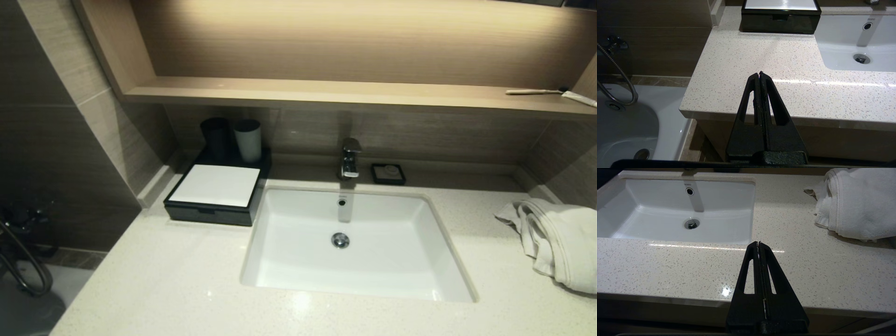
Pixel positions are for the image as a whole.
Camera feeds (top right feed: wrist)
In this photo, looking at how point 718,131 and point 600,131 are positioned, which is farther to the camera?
point 600,131

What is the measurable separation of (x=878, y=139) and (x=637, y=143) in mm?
908

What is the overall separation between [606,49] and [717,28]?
1.410 ft

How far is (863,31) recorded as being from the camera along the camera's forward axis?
56.1 cm

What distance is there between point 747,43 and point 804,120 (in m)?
0.259

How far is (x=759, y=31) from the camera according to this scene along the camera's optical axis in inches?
18.50

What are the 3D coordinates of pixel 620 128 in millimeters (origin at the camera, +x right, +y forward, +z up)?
(-608, 721, -207)

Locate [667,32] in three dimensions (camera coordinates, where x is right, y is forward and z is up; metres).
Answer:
(-0.277, 0.527, 0.185)

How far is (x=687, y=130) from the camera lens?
535mm

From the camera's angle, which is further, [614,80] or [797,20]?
[614,80]

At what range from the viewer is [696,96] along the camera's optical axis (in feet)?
1.071

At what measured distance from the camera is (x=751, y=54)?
1.317 feet

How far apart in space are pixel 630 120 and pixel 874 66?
1018 mm

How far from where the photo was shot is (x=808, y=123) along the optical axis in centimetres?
29.5

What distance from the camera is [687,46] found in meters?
0.568

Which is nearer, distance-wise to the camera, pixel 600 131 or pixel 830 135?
pixel 830 135

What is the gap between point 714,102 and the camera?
315 millimetres
